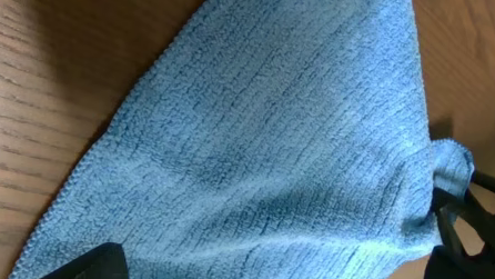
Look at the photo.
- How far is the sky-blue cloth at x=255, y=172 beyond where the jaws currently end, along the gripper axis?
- ~0.097 m.
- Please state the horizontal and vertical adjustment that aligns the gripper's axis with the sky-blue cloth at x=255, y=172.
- 0.009 m left, then 0.032 m down.
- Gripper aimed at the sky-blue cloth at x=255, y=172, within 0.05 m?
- Yes.
